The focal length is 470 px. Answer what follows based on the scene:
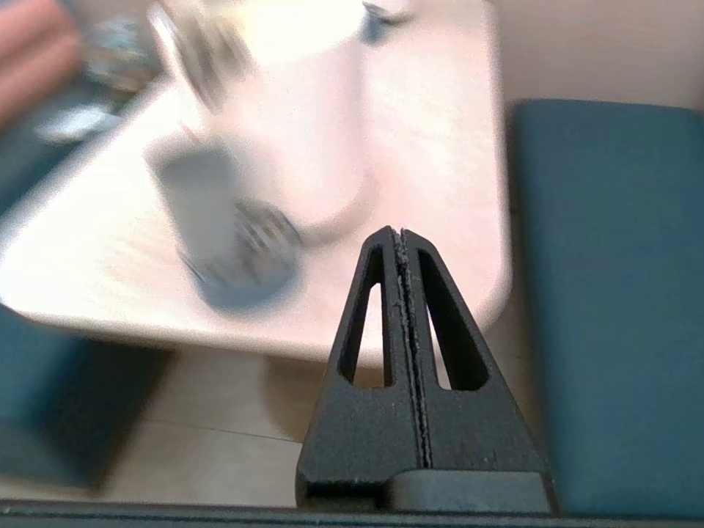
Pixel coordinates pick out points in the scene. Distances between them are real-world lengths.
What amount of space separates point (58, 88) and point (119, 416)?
100.6 cm

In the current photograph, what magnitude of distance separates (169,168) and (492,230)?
0.334 metres

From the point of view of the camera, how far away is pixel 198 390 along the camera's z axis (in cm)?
127.2

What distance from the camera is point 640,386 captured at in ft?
2.200

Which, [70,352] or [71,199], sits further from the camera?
[70,352]

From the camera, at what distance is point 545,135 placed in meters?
1.181

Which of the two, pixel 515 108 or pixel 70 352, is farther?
pixel 515 108

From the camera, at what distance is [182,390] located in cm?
127.6

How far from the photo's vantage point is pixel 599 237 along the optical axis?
2.995ft

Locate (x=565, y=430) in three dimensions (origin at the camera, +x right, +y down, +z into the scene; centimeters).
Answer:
(30.8, 24.2, 68.5)

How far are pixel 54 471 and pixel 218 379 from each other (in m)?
0.433

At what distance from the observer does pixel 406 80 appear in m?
0.828

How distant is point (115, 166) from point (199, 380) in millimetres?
722

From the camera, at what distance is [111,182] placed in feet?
2.335

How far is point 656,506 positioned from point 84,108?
171.0 centimetres

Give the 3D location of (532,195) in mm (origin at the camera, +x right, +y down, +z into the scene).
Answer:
(400, -152, 1059)

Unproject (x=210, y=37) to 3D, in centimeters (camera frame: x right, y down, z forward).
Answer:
(-11.9, -19.0, 39.8)

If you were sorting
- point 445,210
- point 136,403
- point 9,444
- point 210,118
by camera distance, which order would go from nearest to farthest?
point 210,118 → point 445,210 → point 9,444 → point 136,403

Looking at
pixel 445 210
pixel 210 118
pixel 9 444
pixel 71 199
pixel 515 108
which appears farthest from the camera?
pixel 515 108

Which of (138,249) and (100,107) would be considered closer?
(138,249)

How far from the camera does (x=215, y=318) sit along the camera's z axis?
0.493 m

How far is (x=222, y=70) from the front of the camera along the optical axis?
16.24 inches

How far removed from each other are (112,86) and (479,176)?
1342 mm
